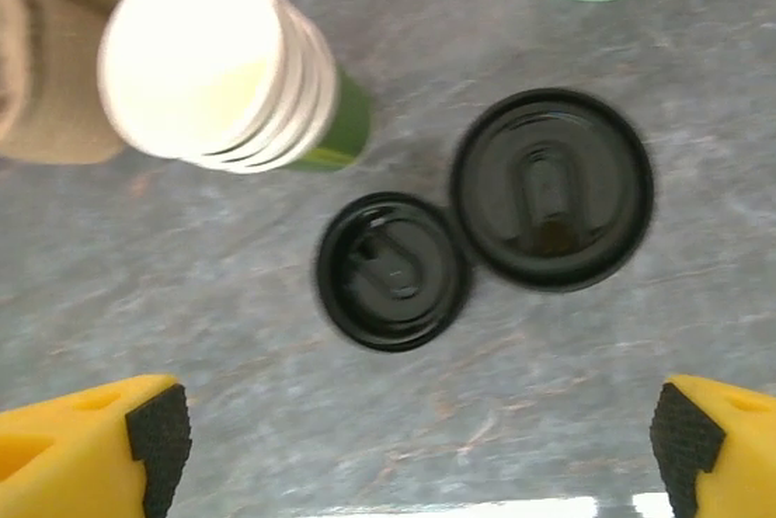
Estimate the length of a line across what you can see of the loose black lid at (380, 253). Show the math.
True size ≈ 8.8 cm
Edges: (354, 201), (424, 342)
Size in the image = √((424 − 354)² + (342 − 201)²) = 157 px
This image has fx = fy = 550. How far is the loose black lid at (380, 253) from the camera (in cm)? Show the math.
Distance from the camera = focal length × true size ÷ size in the image = 550 × 8.8 ÷ 157 = 30.8 cm
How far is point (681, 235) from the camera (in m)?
0.322
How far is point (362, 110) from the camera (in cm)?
34.4
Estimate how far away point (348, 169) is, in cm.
38.1
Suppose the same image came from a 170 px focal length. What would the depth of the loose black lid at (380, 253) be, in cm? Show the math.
Distance from the camera = focal length × true size ÷ size in the image = 170 × 8.8 ÷ 157 = 9.5 cm
